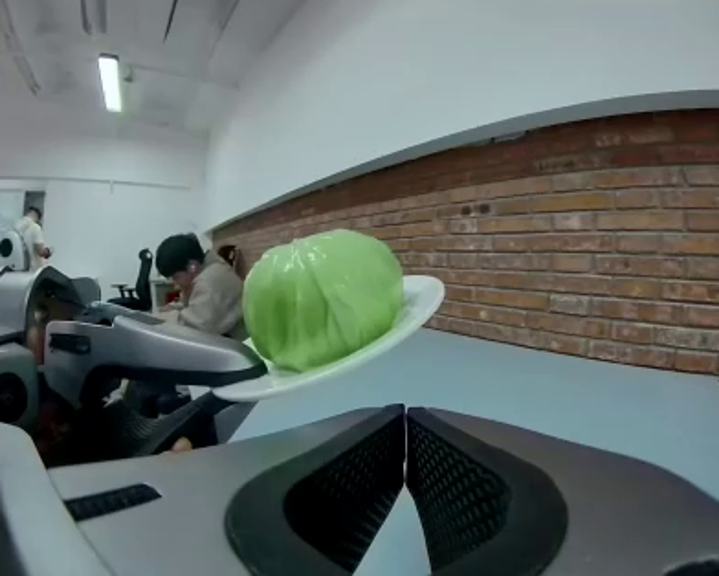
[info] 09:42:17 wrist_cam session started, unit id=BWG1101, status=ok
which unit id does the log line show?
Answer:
the log line shows unit id BWG1101.
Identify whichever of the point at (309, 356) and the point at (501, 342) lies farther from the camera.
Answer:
the point at (501, 342)
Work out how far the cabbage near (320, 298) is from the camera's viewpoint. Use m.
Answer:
0.111 metres
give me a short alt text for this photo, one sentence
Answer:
a robot gripper holds a tilted white plate with a green cabbage on it, in a room with a brick wall.
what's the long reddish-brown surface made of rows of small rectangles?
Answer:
a brick wall
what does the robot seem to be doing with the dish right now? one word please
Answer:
lifting
